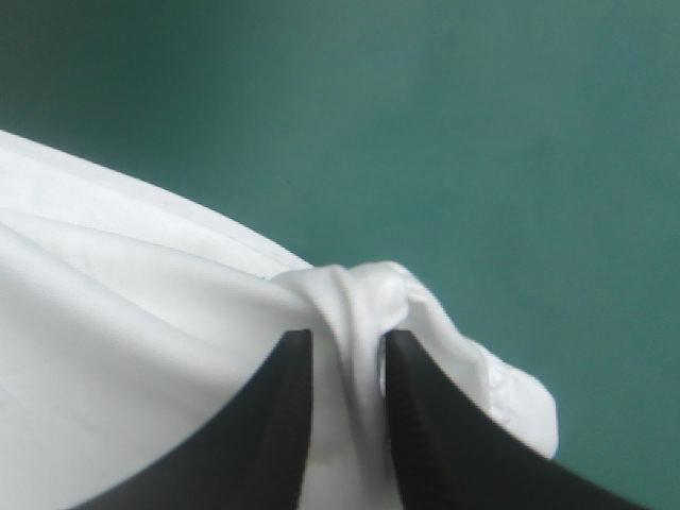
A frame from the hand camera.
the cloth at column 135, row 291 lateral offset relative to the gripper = left: 6.3 centimeters
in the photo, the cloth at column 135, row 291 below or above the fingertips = above
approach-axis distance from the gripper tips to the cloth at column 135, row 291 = 4.1 centimeters
